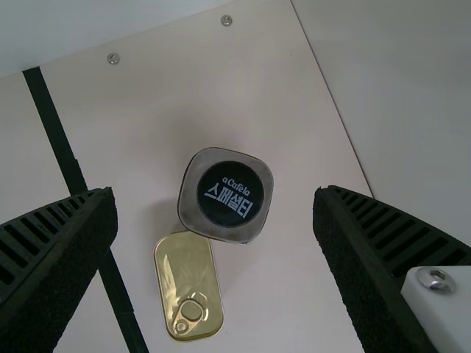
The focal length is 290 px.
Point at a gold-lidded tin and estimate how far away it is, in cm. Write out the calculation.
Location: (192, 303)
Edge pixels: (160, 290), (217, 280)
Size in the image = √((217 − 160)² + (290 − 280)²) = 58 px
Physical size ≈ 5.5 cm
Depth = focal length × physical size / size in the image = 290 × 5.5 / 58 = 27.5 cm
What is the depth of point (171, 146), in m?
0.328
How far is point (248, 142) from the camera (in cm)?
33.6
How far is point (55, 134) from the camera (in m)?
0.318
